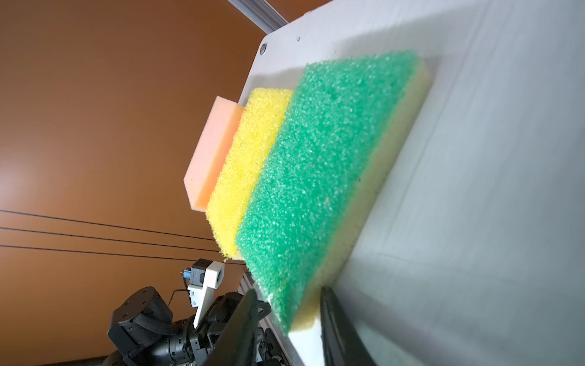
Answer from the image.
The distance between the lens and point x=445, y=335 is 7 centimetres.
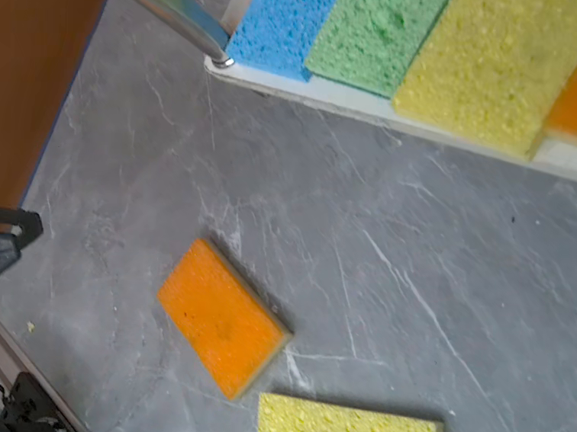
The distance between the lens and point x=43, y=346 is 55 centimetres.
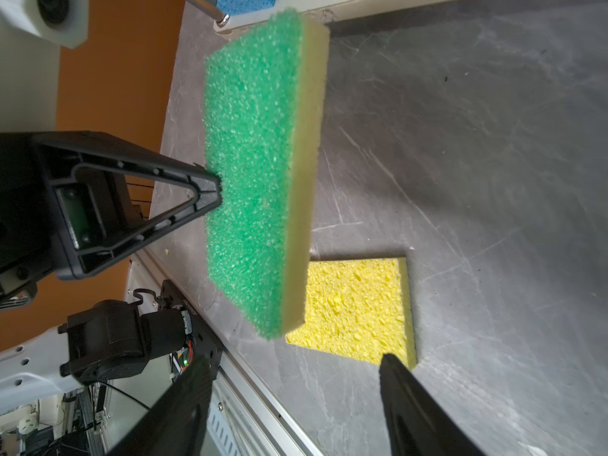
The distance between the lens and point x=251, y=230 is 12 centimetres.
